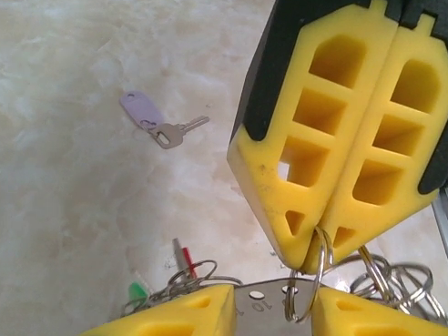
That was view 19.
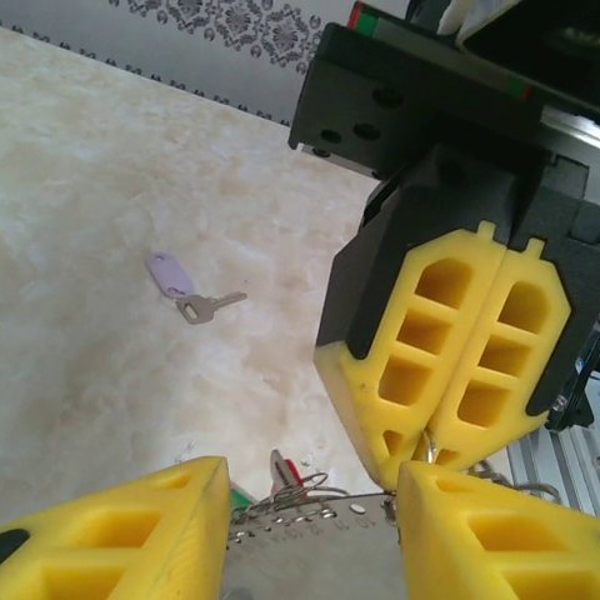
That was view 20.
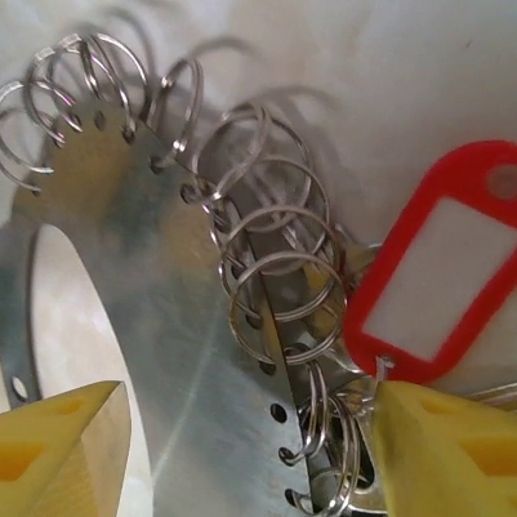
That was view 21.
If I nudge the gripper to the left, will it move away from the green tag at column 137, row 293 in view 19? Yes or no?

No.

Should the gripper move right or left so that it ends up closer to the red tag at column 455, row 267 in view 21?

Right.

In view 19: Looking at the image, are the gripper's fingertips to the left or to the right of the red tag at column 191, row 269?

Right.

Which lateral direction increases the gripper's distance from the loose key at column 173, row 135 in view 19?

Right.

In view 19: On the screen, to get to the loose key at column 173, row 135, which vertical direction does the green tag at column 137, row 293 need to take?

Up.

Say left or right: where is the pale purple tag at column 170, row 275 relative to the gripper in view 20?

Left.

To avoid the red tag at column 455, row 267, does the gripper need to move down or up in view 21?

Down.

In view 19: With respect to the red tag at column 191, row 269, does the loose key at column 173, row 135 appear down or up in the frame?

Up.

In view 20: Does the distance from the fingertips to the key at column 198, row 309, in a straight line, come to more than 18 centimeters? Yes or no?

Yes.

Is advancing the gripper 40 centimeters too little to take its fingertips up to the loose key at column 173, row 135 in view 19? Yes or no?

No.

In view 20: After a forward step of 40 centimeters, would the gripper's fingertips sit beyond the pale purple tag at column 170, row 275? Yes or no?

Yes.

